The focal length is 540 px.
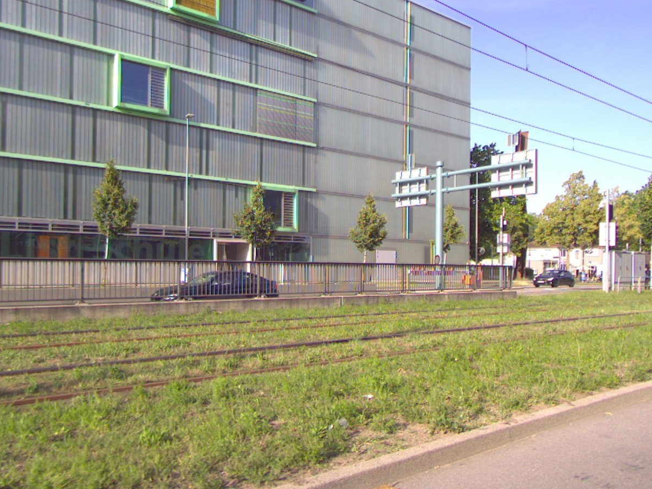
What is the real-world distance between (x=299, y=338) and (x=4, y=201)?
27899 mm

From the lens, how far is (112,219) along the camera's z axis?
94.1 feet

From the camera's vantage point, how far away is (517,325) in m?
11.5

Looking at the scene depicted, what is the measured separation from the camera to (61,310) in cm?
1140

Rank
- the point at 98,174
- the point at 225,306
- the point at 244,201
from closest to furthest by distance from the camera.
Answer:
the point at 225,306, the point at 98,174, the point at 244,201

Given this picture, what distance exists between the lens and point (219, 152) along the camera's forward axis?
39350mm

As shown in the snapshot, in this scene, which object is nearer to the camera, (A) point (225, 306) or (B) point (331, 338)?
(B) point (331, 338)

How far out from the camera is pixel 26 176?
30457 millimetres

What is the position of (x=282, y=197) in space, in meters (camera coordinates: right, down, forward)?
(-3.70, -3.77, 44.21)

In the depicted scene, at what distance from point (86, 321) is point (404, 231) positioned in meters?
44.3

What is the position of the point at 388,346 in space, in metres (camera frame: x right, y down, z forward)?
(0.94, 1.52, 8.42)

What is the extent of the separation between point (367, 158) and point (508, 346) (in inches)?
1664

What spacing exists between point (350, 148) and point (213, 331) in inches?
1593

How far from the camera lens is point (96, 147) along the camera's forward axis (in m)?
33.3

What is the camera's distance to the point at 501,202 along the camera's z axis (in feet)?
205

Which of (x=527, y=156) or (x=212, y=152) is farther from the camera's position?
(x=212, y=152)

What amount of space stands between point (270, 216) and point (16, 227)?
15.8 metres

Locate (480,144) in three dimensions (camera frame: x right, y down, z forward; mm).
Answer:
(18014, -11391, 66128)

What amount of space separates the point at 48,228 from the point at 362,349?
28897 mm

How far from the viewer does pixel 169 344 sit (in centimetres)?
800

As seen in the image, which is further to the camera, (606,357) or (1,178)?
(1,178)

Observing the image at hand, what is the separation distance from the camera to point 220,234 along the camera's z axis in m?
39.3

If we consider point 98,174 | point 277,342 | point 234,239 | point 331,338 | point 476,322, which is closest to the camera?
point 277,342
